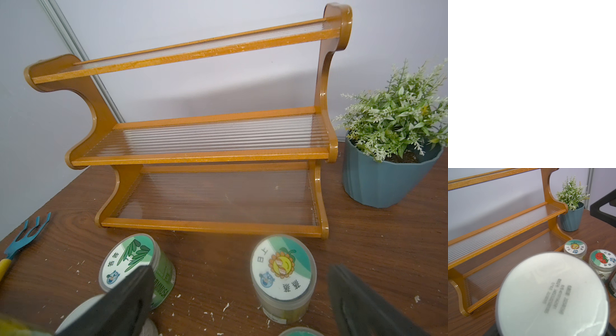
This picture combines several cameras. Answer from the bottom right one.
the spot at pixel 598,306 distance from lens (cm) = 5.3
the spot at pixel 454,290 distance from lens (cm) = 44.2
the red-fruit jar near 603,261 distance from lens (cm) = 25.0
the plain white-lidded jar near 552,295 distance from lens (cm) = 6.5
